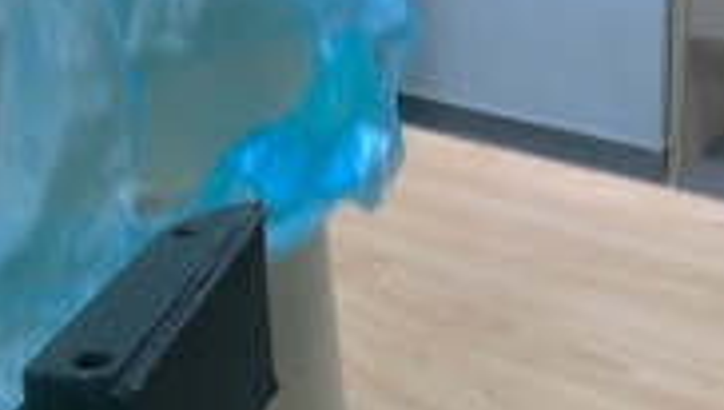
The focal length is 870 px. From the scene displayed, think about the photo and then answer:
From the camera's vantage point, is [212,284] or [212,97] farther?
[212,97]

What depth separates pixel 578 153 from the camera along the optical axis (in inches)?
72.57

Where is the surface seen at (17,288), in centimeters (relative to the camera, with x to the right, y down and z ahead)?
(-6.6, 1.6, 17.9)

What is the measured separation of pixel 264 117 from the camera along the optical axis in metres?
0.193

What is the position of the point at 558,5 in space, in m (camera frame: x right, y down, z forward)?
(0.402, -0.404, 1.713)

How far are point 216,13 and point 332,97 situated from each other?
3.1cm

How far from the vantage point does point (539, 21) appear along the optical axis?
5.775 ft

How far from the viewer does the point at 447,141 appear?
2.270ft

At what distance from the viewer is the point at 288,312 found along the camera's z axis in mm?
245

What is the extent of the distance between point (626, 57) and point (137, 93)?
1.612 m

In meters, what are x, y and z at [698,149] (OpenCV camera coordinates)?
(0.717, -0.119, 1.761)

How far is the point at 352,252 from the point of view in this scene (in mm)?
569

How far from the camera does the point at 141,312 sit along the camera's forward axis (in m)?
0.079

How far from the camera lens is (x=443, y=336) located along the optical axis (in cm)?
47.8

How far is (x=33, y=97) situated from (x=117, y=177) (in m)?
0.021

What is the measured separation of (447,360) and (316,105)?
0.294 metres

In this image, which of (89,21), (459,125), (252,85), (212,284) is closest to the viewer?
(212,284)

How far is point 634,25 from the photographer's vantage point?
5.315 feet

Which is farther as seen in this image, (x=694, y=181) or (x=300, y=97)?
(x=694, y=181)

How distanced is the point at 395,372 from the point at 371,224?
15.7 cm

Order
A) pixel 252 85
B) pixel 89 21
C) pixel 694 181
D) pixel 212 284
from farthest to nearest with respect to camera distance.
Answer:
pixel 694 181, pixel 252 85, pixel 89 21, pixel 212 284

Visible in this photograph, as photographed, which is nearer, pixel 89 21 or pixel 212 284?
pixel 212 284

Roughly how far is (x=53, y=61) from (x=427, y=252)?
0.404m
